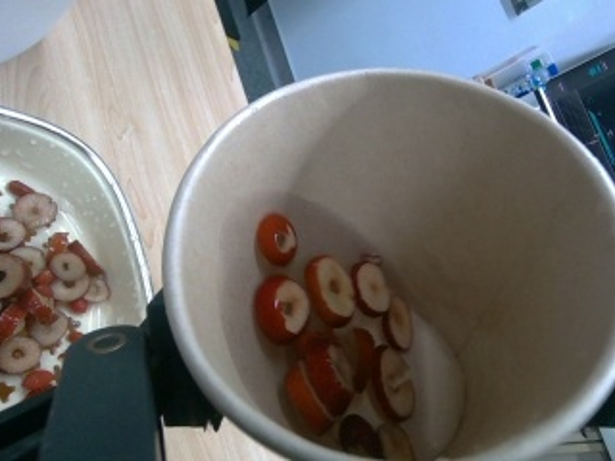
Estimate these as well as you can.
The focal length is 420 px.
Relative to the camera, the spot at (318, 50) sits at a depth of 1.666 m.
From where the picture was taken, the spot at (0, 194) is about 0.191 m away.
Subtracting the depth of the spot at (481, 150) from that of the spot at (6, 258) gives 0.066 m.
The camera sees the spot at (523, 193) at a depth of 0.091 m.
